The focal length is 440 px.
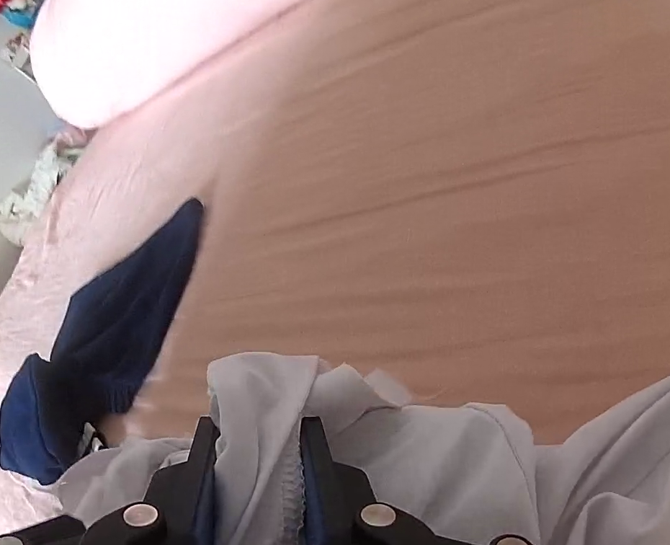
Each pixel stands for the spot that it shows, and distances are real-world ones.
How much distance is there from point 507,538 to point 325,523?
0.036 metres

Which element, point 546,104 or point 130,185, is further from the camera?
point 130,185

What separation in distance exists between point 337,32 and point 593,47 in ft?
1.096

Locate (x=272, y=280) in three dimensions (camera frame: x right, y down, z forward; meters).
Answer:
(-0.040, 0.005, 0.283)

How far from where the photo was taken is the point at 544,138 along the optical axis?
22.7 centimetres

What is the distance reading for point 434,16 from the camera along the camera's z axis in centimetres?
38.8

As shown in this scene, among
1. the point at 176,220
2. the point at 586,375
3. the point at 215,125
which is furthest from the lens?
the point at 215,125

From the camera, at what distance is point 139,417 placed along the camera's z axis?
270 mm

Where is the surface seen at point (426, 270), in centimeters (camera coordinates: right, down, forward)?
(4.6, -0.1, 22.2)

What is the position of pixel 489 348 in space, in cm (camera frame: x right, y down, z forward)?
(6.6, 3.1, 17.9)

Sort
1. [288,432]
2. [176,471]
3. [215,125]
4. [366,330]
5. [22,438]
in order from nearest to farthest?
[176,471] < [288,432] < [366,330] < [22,438] < [215,125]

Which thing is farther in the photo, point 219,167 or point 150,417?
point 219,167

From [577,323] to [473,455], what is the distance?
0.084 metres

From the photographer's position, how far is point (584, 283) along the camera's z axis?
17.0cm

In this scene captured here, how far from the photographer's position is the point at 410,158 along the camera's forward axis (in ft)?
0.917

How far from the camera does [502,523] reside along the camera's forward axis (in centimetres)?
10.0

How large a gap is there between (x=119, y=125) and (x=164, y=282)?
0.774 metres

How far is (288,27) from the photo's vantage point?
0.630 metres

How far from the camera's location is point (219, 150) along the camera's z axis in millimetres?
470

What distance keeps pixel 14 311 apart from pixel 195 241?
497mm

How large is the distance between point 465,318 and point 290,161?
22.3cm

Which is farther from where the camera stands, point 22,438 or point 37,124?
point 37,124

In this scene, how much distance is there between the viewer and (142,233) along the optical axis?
1.513 ft
